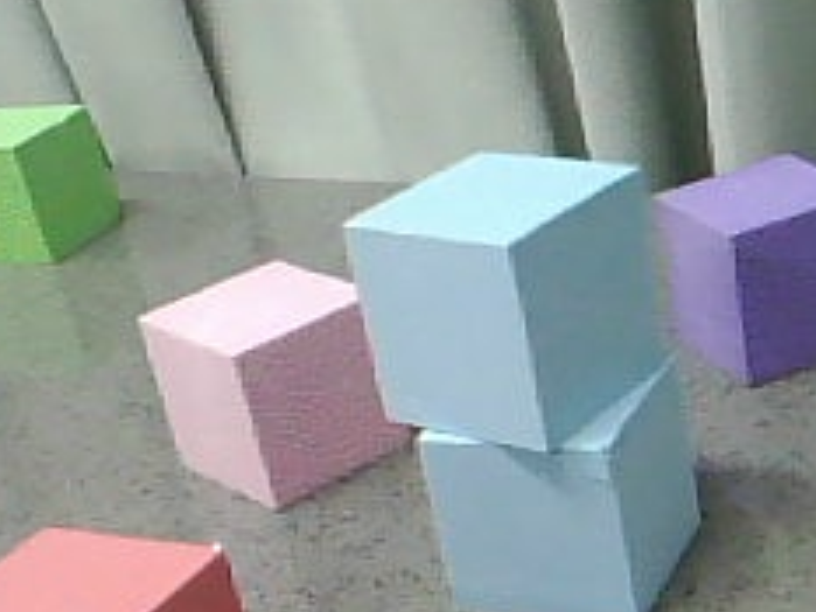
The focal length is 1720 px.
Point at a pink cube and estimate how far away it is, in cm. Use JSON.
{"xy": [264, 368], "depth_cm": 57.1}
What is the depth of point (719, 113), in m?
0.809
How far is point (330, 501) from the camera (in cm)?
59.2
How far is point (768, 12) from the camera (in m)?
0.785
